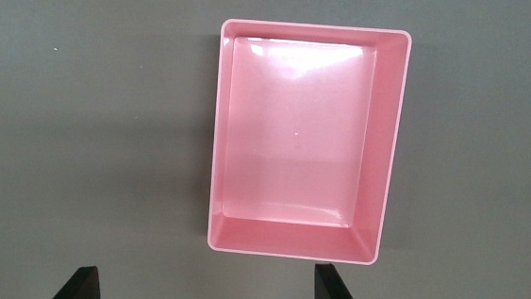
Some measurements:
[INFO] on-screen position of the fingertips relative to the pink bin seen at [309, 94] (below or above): Below.
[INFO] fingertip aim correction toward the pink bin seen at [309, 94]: 13.8cm right and 8.0cm up.
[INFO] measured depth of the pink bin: 57.4cm.
